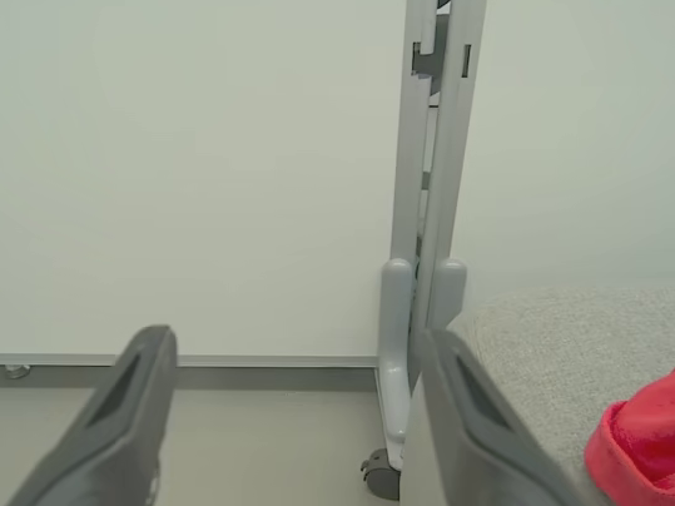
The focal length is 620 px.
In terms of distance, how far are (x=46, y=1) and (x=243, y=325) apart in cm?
46.5

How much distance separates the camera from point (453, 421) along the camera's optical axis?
0.089 m

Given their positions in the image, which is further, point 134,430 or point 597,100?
point 597,100

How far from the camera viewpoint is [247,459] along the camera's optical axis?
0.796 meters

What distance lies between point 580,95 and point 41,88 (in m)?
0.618

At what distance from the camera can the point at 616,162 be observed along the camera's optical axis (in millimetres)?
767

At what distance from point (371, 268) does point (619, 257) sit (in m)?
0.316

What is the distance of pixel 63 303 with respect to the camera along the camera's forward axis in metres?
0.826

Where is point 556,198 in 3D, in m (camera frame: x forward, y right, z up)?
(0.785, 0.265, 0.065)

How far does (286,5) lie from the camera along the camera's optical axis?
67.8 centimetres

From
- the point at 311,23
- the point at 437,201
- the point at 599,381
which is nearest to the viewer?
the point at 599,381

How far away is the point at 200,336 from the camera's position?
33.78 inches

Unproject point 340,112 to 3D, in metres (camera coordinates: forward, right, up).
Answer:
(0.730, 0.001, 0.163)

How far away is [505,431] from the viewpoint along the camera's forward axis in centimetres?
8.5

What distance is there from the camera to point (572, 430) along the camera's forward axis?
1.250 ft

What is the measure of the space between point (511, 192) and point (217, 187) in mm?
362

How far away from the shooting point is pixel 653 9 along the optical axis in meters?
0.692

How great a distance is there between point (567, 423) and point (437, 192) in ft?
1.415

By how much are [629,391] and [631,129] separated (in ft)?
1.455

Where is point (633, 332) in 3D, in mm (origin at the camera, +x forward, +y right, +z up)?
(457, 210, -58)

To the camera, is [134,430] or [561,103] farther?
[561,103]

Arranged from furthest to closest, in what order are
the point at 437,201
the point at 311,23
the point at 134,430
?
the point at 437,201 > the point at 311,23 > the point at 134,430
